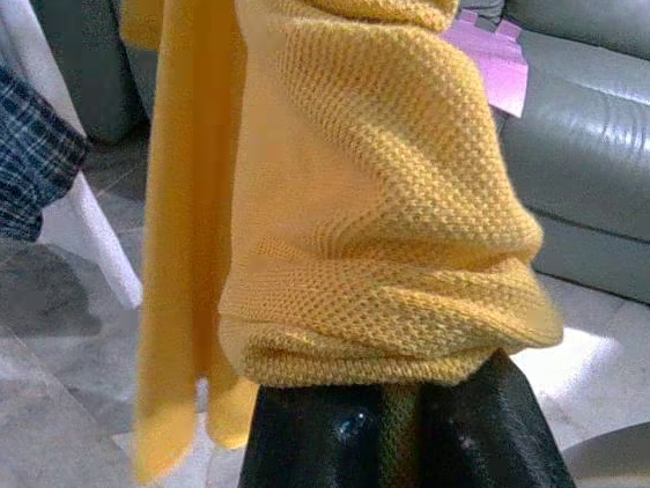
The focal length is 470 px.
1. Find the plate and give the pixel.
Can't see any plate
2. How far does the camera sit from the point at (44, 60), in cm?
48.8
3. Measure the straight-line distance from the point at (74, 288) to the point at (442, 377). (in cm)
99.2
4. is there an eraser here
Nope
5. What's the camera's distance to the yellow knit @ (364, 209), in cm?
6.0
